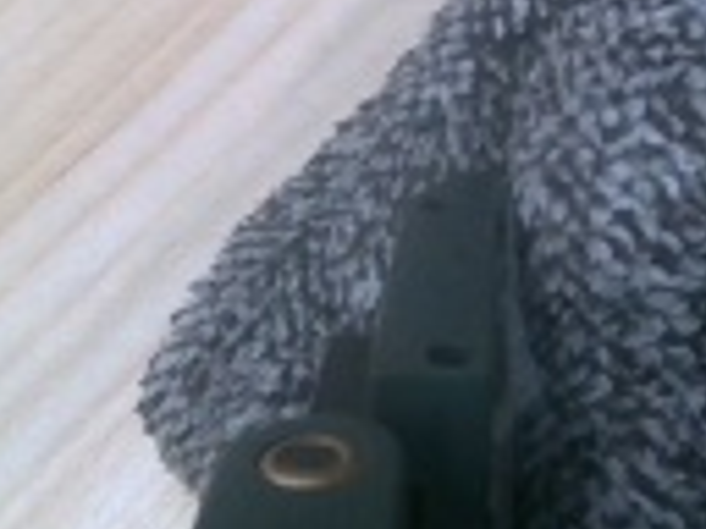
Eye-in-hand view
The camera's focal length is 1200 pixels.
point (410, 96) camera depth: 9.9cm
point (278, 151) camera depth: 14.7cm
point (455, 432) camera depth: 7.2cm
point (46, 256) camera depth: 15.0cm
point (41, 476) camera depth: 14.5cm
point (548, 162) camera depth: 8.5cm
